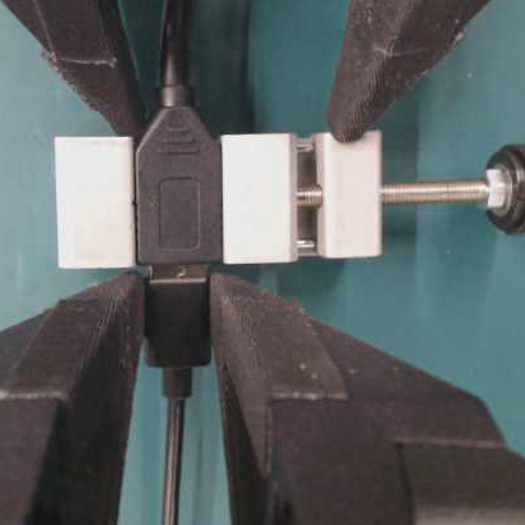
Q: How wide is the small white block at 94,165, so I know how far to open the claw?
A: roughly 1.4 centimetres
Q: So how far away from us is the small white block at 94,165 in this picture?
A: I'd estimate 16.0 centimetres.
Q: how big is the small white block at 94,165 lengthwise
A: Roughly 2.5 centimetres.
